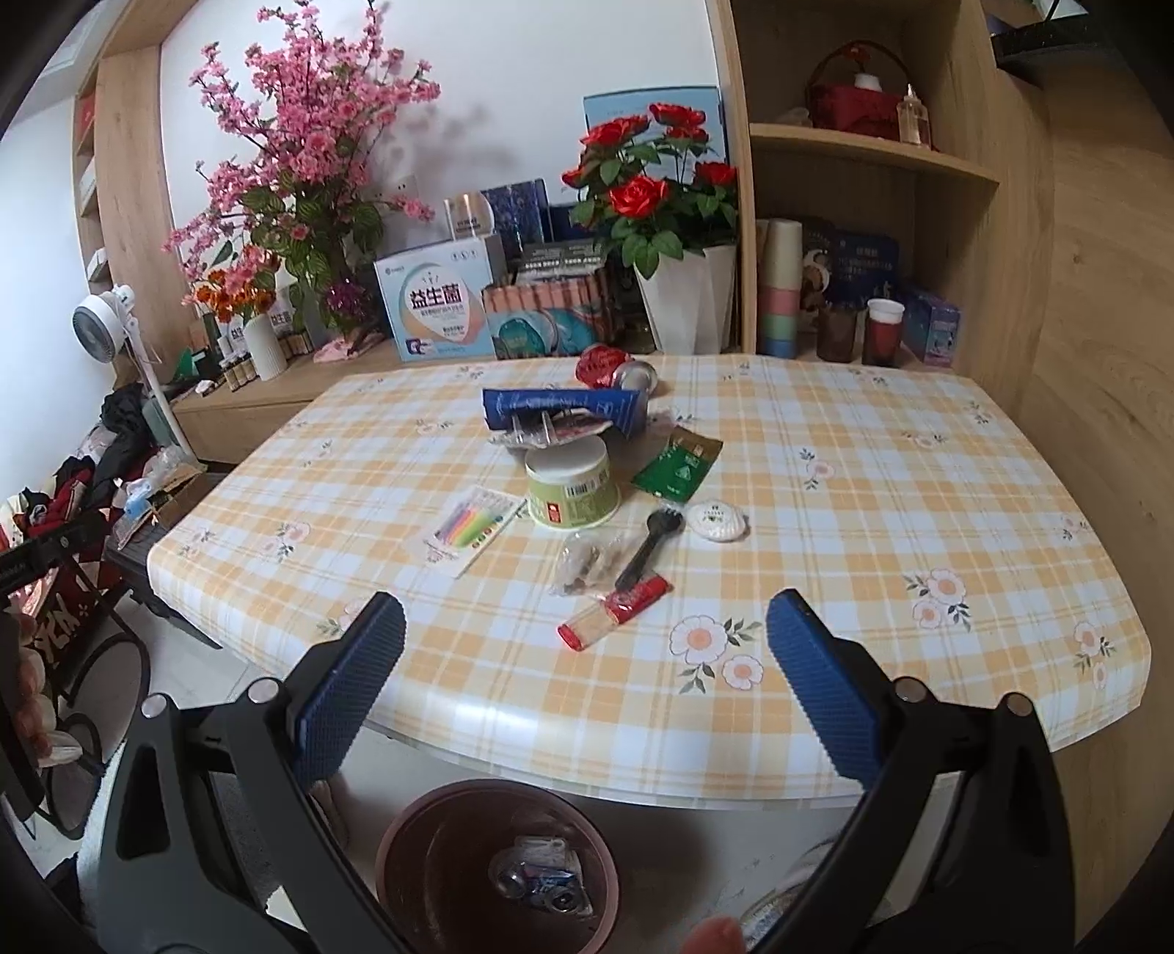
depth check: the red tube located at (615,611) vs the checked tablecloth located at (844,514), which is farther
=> checked tablecloth
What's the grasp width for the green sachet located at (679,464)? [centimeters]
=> 4.9
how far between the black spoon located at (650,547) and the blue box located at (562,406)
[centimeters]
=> 14.6
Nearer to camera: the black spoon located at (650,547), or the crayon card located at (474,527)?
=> black spoon
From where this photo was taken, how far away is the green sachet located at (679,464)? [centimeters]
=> 42.5
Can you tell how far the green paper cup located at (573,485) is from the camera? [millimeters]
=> 370
